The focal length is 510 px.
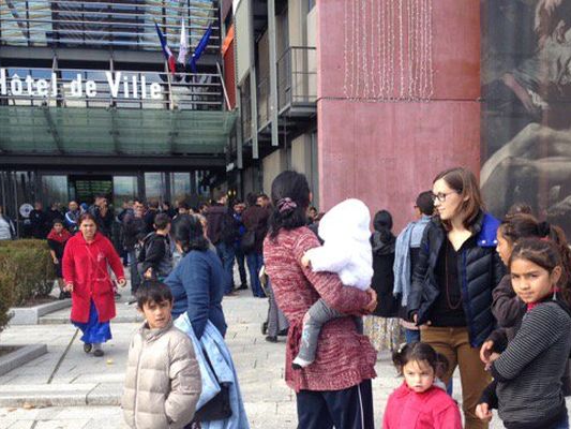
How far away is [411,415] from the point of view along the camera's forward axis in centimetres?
255

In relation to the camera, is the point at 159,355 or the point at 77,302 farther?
the point at 77,302

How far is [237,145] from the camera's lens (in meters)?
18.7

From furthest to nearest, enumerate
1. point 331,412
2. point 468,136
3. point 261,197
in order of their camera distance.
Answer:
point 468,136
point 261,197
point 331,412

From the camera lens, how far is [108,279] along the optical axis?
6460 millimetres

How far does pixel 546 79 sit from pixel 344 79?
189 inches

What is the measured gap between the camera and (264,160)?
1933 centimetres

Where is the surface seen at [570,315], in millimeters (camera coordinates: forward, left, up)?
(2316, -1293, -459)

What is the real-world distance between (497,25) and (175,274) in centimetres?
1087

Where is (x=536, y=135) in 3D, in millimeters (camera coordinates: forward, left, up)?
(11857, -5821, 1829)

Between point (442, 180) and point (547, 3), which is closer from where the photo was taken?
point (442, 180)

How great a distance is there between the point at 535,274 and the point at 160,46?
22.8m

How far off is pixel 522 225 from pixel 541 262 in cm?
57

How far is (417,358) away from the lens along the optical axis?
2.61 metres

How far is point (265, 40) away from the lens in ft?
58.4

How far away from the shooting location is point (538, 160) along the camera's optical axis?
11.9 metres

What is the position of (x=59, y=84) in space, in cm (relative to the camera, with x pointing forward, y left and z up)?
(2098, 926, 533)

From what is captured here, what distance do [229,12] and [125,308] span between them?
646 inches

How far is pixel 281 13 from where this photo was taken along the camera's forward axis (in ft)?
52.0

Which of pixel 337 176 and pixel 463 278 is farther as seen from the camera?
pixel 337 176

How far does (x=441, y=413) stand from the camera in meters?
2.52

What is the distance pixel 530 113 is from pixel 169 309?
36.9 ft

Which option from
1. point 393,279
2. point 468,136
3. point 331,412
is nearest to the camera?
point 331,412
